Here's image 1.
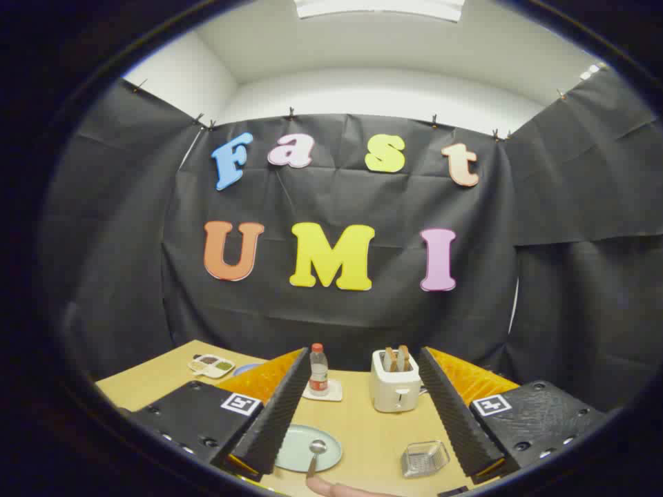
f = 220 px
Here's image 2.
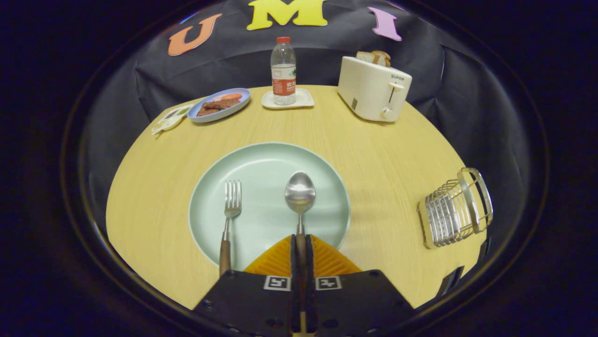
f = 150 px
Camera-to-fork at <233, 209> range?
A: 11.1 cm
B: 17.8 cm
B
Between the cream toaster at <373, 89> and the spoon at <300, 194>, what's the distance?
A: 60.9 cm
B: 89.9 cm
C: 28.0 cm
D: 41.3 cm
C
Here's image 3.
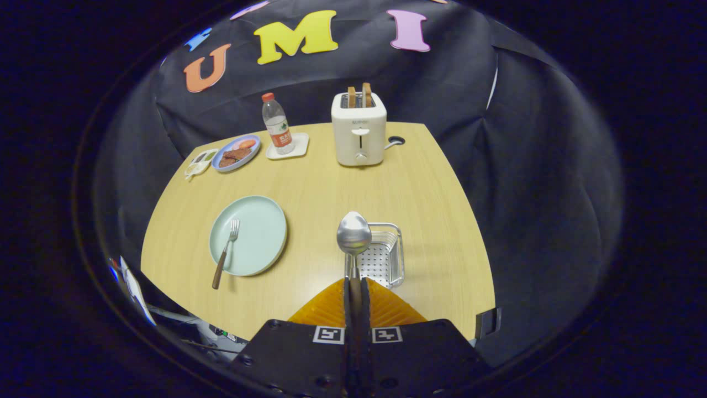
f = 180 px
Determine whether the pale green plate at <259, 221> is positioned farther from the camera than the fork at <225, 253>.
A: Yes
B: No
A
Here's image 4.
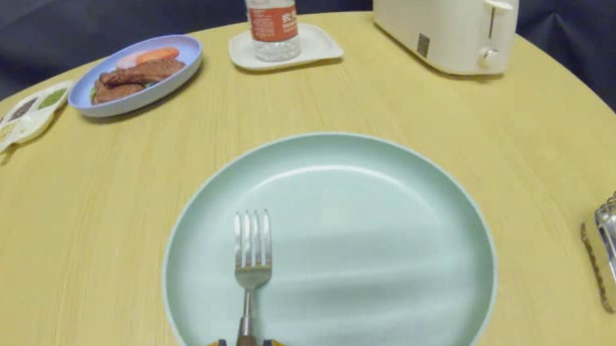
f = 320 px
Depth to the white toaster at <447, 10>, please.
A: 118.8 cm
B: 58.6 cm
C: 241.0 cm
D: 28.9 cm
D
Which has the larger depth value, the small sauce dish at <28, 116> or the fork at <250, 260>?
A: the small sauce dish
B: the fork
A
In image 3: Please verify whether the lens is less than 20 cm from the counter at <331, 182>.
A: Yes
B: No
B
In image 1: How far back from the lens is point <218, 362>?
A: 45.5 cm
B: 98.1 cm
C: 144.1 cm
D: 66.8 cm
D
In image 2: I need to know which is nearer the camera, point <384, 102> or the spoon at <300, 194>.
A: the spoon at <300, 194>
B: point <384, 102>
A
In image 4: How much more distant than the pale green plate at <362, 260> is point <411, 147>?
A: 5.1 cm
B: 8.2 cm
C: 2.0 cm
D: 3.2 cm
B
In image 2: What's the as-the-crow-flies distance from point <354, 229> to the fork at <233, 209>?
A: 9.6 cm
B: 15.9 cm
B
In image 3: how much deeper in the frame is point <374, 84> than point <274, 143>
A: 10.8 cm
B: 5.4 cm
A
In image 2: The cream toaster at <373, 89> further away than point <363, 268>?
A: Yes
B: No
A
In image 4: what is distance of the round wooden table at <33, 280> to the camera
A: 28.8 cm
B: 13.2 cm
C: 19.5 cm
C
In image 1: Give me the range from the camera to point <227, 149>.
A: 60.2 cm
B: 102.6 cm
B
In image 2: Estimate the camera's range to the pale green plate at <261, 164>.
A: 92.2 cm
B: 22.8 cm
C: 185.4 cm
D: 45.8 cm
B
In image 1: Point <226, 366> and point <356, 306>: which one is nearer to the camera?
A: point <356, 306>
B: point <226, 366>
B
